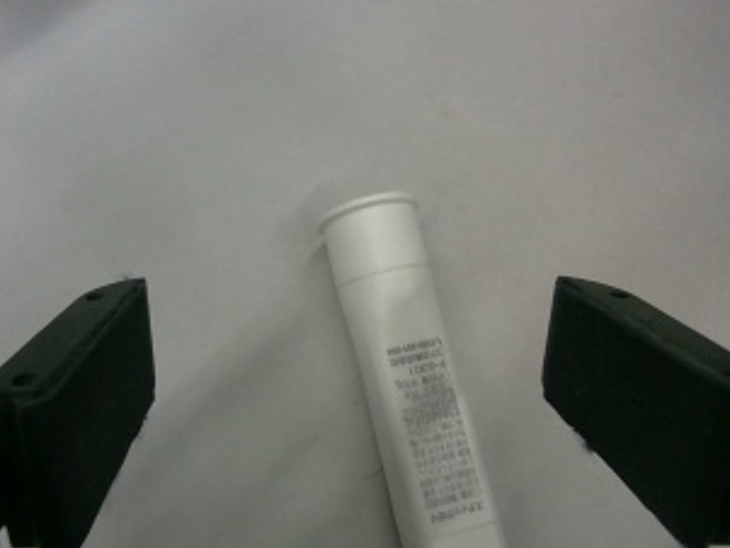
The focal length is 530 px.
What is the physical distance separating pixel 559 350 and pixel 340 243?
0.06m

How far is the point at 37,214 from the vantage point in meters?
0.14

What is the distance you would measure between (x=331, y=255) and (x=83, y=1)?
4.58 inches

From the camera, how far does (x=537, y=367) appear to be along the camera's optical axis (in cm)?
15.0

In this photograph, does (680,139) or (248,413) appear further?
(680,139)

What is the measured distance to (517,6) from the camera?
7.33 inches

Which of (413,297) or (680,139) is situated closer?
(413,297)

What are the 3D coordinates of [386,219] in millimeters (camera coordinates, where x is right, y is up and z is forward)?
(5, 13, 126)

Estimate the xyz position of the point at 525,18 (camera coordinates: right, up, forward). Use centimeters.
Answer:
(5.4, 8.8, 18.5)

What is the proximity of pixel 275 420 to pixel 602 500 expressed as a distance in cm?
8.7

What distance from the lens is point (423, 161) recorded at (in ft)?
0.53

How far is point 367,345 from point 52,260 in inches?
3.41

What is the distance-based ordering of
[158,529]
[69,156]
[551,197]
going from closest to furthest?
1. [158,529]
2. [69,156]
3. [551,197]

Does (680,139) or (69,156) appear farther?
(680,139)

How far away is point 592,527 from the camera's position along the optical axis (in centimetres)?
14.1

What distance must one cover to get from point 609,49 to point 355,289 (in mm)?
133

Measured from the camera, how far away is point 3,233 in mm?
131

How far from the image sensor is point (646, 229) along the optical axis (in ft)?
0.56

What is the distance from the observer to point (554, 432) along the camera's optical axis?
0.478ft

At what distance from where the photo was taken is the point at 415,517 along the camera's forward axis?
0.12 metres

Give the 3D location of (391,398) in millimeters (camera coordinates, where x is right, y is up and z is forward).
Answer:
(6, -28, 118)

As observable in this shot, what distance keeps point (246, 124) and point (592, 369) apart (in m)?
0.11

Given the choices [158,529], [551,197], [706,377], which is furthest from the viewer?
[551,197]
